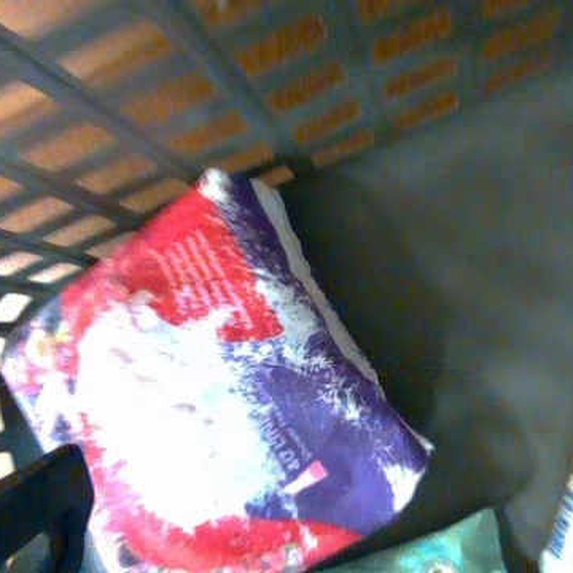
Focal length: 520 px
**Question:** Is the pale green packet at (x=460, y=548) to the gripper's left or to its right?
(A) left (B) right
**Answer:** B

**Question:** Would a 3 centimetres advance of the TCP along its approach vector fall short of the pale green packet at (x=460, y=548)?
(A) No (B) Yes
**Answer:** B

